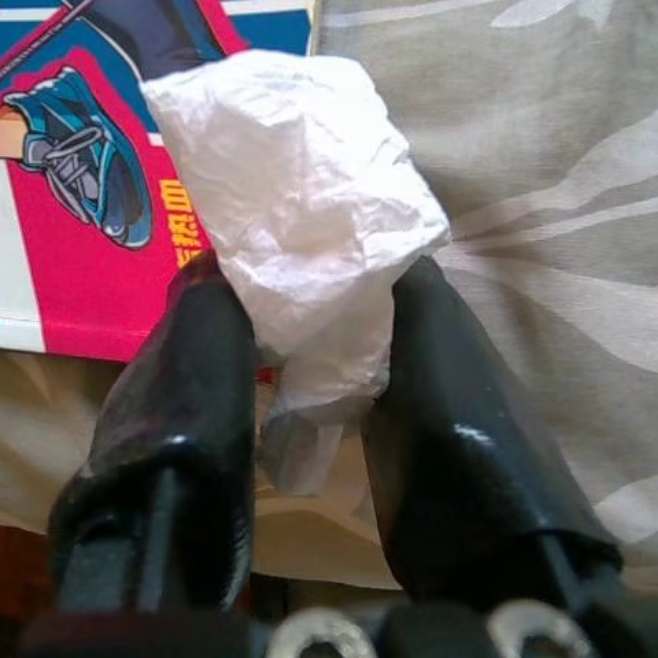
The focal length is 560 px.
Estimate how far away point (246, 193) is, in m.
0.072
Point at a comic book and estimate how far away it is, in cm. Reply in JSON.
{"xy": [26, 220], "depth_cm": 11.8}
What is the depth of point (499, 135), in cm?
10.1
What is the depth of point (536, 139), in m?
0.100
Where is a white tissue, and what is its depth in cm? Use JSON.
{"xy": [315, 209], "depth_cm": 6.7}
